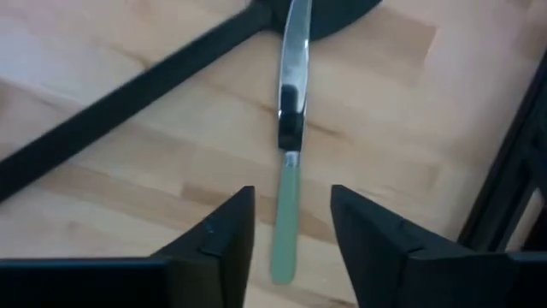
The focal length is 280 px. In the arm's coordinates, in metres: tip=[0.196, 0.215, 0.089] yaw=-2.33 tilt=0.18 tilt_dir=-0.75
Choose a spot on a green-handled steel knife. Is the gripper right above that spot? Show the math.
Green-handled steel knife: at (289, 154)
Going straight down, the gripper lands at: (288, 153)
Offset right in the image ≈ 0.001 m
Offset up in the image ≈ 0.000 m
Image right, in the arm's axes = (cos(yaw), sin(yaw)) = (cos(-2.33), sin(-2.33)) = (-0.688, -0.725)
Image up, in the arm's axes = (-sin(yaw), cos(yaw)) = (0.725, -0.688)
Move = offset right * image right + offset up * image up = 0.001 * (-0.688, -0.725) + 0.000 * (0.725, -0.688) = (-0.001, -0.001) m
Goal = tip + move = (0.196, 0.215) + (-0.001, -0.001) = (0.195, 0.214) m
Distance to move = sqrt((-0.001)^2 + (-0.001)^2) = 0.001 m
Lined up (within 0.02 m)? 0.001 < 0.02, so yes
